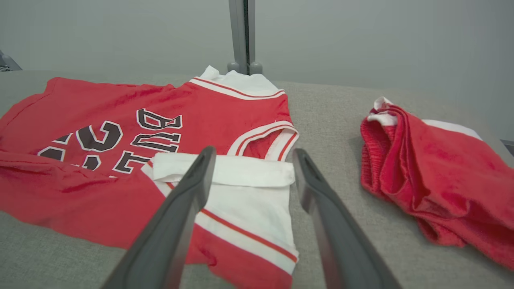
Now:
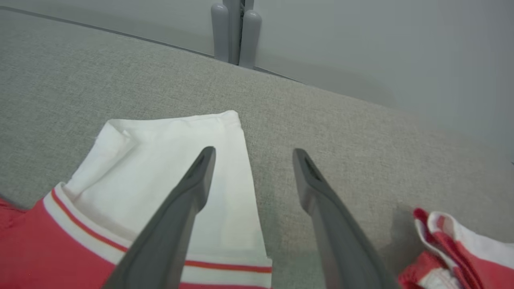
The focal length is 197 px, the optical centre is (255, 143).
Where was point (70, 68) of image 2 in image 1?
[166, 80]
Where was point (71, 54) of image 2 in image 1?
[164, 75]
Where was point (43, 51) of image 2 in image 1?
[148, 75]
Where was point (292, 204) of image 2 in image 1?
[303, 118]
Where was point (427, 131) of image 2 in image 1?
[393, 89]
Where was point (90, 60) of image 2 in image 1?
[175, 76]
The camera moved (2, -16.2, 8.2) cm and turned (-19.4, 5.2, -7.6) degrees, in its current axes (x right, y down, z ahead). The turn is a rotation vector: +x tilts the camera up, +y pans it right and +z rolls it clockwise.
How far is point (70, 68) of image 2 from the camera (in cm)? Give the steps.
In image 1: (166, 80)
Lens distortion: too large to triangulate
Depth ≈ 18.4 cm
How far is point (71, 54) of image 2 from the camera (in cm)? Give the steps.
In image 1: (164, 75)
Lens distortion: too large to triangulate
Depth ≈ 19.3 cm
